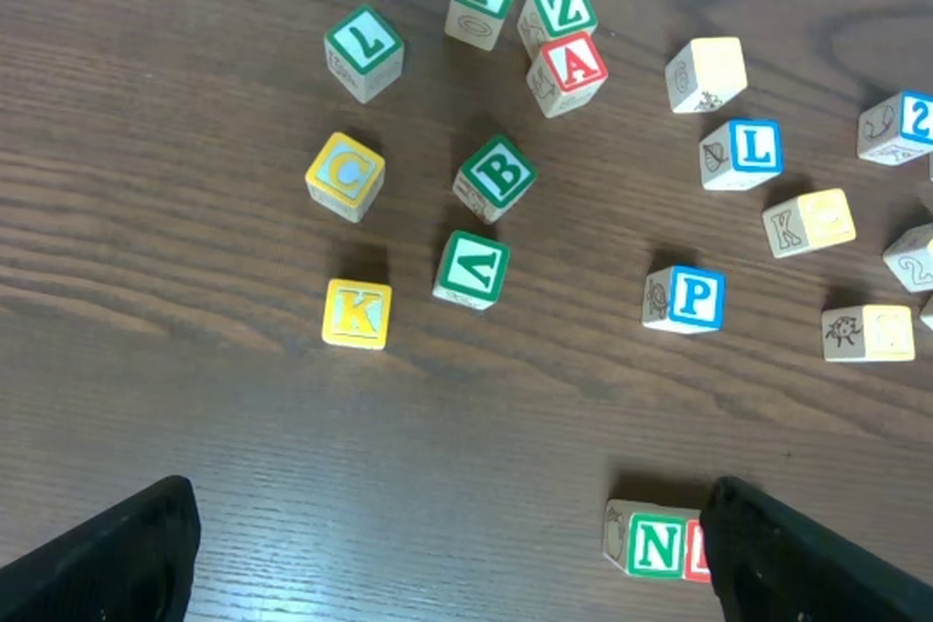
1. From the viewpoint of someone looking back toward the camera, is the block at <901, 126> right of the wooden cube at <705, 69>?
no
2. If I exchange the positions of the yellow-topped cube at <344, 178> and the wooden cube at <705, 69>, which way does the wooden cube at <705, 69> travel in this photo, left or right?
left
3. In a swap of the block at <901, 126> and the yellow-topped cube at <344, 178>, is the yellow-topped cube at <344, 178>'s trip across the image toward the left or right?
right
